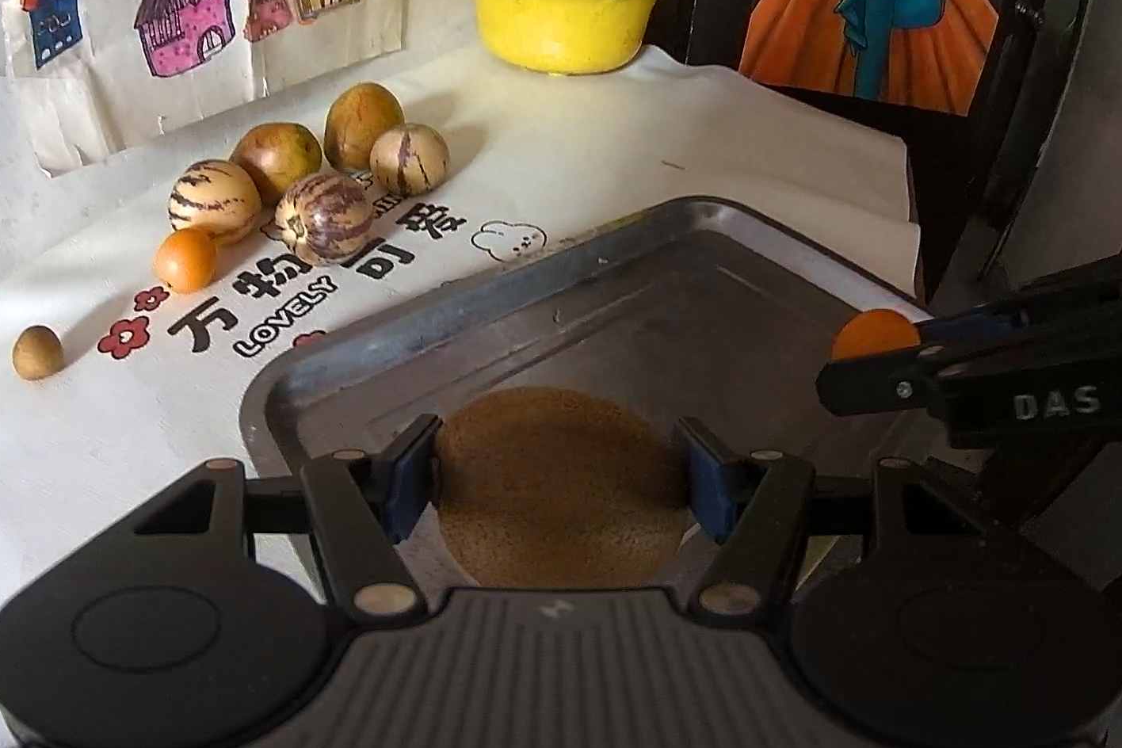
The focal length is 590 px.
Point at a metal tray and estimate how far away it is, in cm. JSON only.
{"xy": [691, 307], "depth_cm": 29.6}
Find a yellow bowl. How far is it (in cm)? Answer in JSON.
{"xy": [559, 28], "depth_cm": 50.5}
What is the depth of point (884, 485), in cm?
8.0
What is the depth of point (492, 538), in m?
0.11
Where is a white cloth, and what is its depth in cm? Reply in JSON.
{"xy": [620, 160], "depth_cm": 42.5}
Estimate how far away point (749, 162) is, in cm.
44.5
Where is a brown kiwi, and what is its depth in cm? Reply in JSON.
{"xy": [562, 490], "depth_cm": 11.6}
